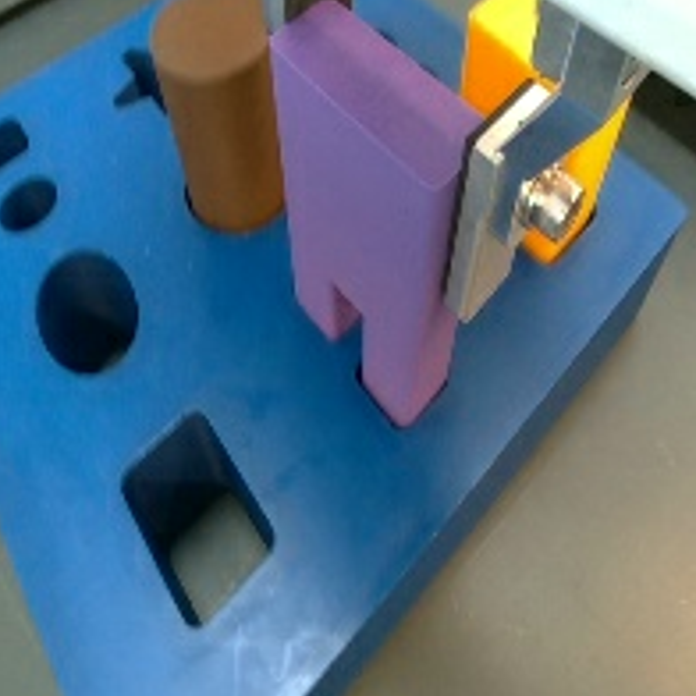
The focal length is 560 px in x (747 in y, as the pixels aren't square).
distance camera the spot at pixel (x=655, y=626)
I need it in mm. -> 190 mm
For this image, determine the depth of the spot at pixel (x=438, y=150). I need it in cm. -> 11.5 cm
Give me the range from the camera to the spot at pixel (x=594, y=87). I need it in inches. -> 3.7 in
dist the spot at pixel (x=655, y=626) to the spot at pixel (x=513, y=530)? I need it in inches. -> 2.0 in
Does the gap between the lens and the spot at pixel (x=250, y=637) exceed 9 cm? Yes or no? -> yes
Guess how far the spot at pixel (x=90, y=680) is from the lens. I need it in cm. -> 14.3 cm
